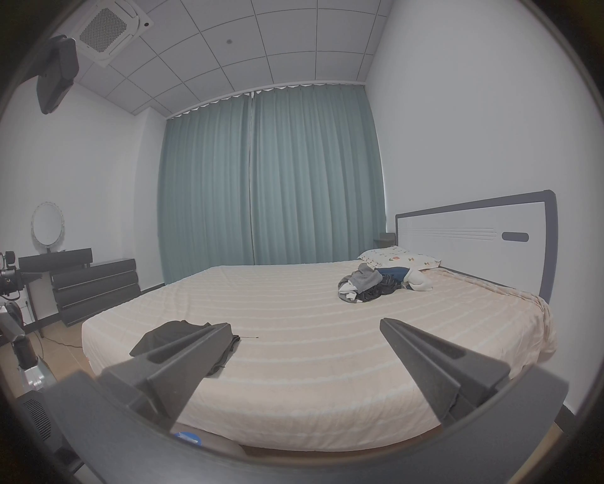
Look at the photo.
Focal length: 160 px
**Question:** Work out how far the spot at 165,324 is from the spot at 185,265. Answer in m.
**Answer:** 2.02 m.

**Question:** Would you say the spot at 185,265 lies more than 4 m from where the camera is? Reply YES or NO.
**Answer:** NO.

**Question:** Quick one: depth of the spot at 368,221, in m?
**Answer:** 1.93 m.

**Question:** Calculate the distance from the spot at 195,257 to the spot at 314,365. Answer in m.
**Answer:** 2.31 m.

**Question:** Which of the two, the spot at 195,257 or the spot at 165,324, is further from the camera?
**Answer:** The spot at 195,257.

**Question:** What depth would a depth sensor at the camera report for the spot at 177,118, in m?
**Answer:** 1.93 m.

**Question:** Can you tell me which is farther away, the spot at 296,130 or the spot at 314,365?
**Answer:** The spot at 296,130.

